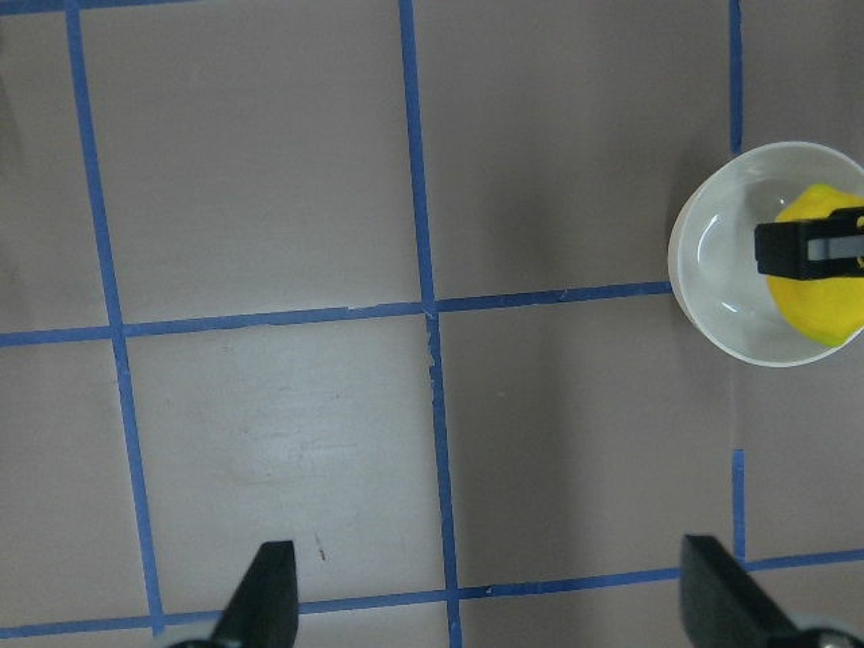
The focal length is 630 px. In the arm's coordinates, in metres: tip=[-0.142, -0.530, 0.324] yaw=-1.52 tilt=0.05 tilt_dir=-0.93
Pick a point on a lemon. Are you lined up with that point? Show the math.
Lemon: at (824, 309)
Where the gripper would land: (436, 364)
Gap right in the image ~ 0.240 m
Gap up in the image ~ 0.045 m
Image right, in the arm's axes = (cos(yaw), sin(yaw)) = (cos(-1.52), sin(-1.52)) = (0.051, -0.999)
Image up, in the arm's axes = (-sin(yaw), cos(yaw)) = (0.999, 0.051)
Move = gap right * image right + gap up * image up = 0.240 * (0.051, -0.999) + 0.045 * (0.999, 0.051) = (0.057, -0.237) m
New position = tip + move = (-0.142, -0.530) + (0.057, -0.237) = (-0.085, -0.767) m
Length of the move = sqrt(0.057**2 + (-0.237)**2) = 0.244 m
Lined up (within 0.02 m)? 0.244 >= 0.02, so no
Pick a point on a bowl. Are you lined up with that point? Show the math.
Bowl: at (718, 286)
Where the gripper would land: (436, 364)
Gap right in the image ~ 0.219 m
Gap up in the image ~ 0.058 m
Image right, in the arm's axes = (cos(yaw), sin(yaw)) = (cos(-1.52), sin(-1.52)) = (0.051, -0.999)
Image up, in the arm's axes = (-sin(yaw), cos(yaw)) = (0.999, 0.051)
Move = gap right * image right + gap up * image up = 0.219 * (0.051, -0.999) + 0.058 * (0.999, 0.051) = (0.069, -0.216) m
New position = tip + move = (-0.142, -0.530) + (0.069, -0.216) = (-0.073, -0.746) m
Length of the move = sqrt(0.069**2 + (-0.216)**2) = 0.227 m
Lined up (within 0.02 m)? 0.227 >= 0.02, so no
